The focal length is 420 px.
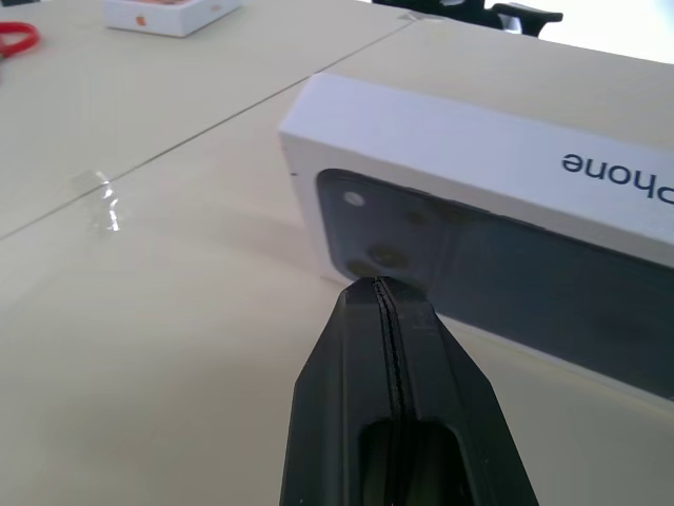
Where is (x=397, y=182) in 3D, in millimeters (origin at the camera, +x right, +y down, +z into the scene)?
(15, -18, 107)

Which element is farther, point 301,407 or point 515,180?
point 515,180

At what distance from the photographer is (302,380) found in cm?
7.4

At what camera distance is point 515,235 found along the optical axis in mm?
103

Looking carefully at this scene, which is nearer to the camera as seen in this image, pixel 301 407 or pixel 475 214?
pixel 301 407

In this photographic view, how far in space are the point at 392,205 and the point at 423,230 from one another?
11 millimetres

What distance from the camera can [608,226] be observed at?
0.295 feet

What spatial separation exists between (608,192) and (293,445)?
0.084 m

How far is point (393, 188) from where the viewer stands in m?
0.109

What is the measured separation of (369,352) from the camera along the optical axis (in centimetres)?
6.5

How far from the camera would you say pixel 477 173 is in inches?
3.81

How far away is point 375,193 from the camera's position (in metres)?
0.114

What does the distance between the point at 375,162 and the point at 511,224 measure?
3.6 cm

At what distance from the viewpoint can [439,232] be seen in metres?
0.114

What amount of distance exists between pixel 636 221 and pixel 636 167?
0.013 metres

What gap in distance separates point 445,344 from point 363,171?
0.055 meters

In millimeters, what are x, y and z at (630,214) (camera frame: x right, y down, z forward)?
(64, -9, 90)

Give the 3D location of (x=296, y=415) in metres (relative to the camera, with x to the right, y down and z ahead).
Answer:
(-0.007, 0.026, 0.067)

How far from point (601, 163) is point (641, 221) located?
0.051 ft

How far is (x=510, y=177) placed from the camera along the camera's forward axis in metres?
0.095
